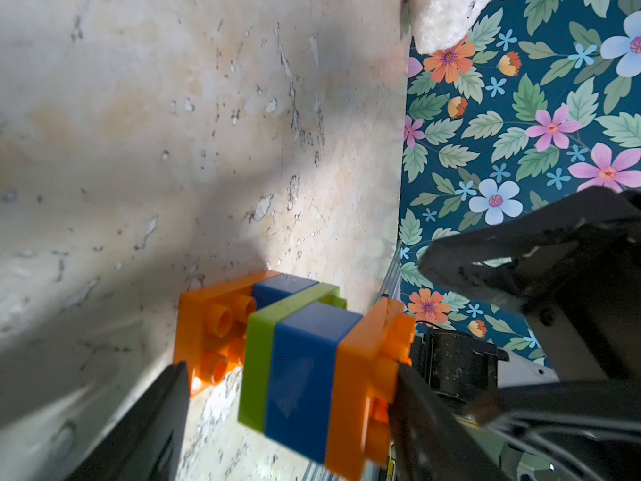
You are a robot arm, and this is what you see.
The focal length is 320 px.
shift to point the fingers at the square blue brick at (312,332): right by 6 mm, up by 16 mm
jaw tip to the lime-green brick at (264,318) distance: 19 mm
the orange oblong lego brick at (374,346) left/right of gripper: right
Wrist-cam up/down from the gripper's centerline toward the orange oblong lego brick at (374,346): up
